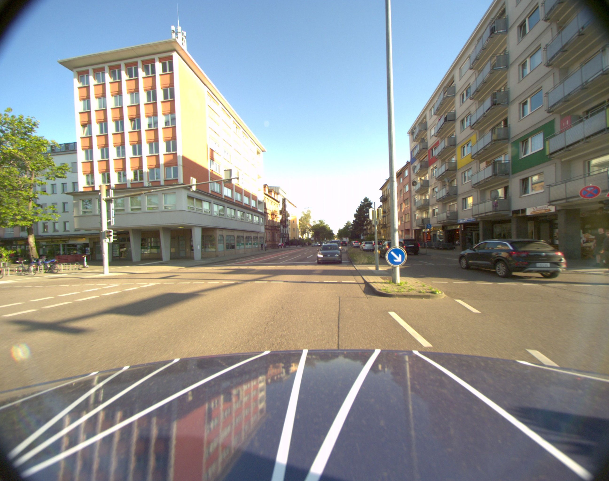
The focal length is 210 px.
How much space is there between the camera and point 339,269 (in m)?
13.2

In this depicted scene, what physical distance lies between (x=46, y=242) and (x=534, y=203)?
59459 mm

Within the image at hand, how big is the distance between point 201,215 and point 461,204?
29400 millimetres

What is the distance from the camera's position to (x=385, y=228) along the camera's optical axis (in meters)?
60.1

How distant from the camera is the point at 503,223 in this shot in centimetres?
2106

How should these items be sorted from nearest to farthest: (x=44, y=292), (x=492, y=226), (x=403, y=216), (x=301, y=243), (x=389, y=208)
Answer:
(x=44, y=292), (x=492, y=226), (x=403, y=216), (x=389, y=208), (x=301, y=243)

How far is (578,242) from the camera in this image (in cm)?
1289

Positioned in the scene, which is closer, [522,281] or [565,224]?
[522,281]

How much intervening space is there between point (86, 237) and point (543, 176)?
5191cm

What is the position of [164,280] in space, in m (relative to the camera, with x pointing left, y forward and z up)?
(7.46, 11.33, -2.00)

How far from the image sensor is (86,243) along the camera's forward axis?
3252cm

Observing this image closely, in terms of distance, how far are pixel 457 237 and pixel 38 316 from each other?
3436cm

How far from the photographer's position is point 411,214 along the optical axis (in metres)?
39.2

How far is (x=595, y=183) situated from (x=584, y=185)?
0.59 metres

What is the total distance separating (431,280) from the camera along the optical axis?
880cm

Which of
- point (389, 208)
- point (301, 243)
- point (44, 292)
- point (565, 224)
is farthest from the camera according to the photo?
point (301, 243)

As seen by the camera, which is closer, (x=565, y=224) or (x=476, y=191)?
(x=565, y=224)

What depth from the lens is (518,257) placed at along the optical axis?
7.81 meters

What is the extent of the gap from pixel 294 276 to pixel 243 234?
93.2 ft

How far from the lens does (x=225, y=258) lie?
27554 millimetres

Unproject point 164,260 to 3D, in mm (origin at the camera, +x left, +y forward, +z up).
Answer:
(16743, 25394, -2138)

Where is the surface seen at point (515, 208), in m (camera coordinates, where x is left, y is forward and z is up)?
(-16.03, 16.35, 2.62)
